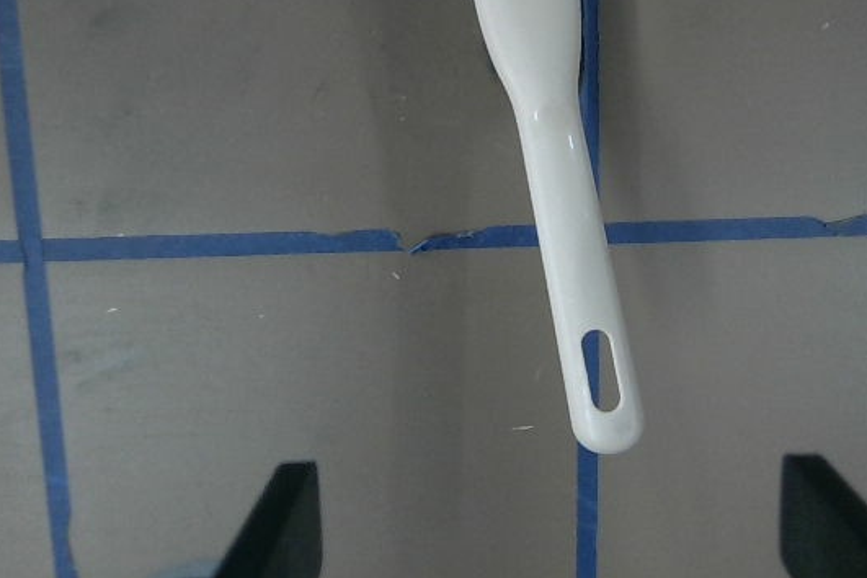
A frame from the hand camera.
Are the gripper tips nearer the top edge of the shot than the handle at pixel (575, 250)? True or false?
False
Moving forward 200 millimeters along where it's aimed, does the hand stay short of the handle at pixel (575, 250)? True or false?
False
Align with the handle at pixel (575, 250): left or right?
Right
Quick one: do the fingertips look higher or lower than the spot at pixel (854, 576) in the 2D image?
Higher
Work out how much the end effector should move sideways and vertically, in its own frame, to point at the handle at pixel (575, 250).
Right: 17 millimeters; up: 32 millimeters
